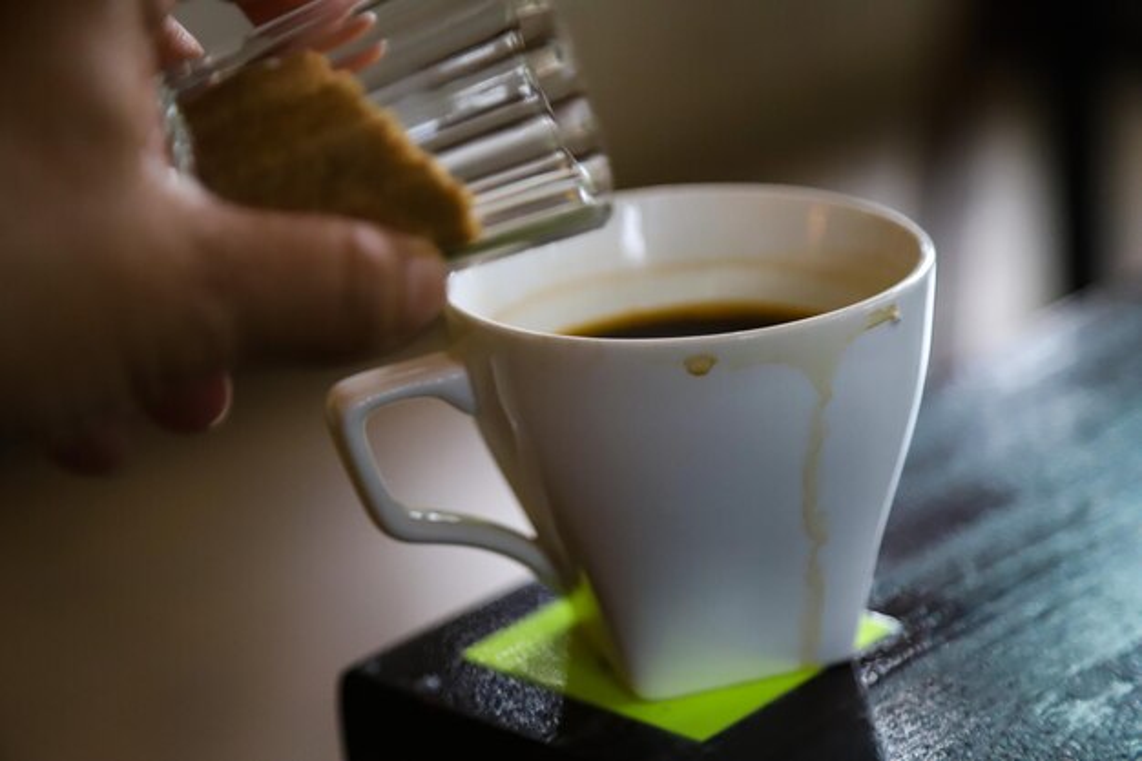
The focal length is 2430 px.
Along the camera's viewing axis, the white ceramic mug is 397 mm out.
Between the spot at (104, 245) and the spot at (1111, 424), the one more in the foreground is the spot at (104, 245).
The estimated distance from the spot at (104, 245) to the spot at (533, 187) is 71 mm.
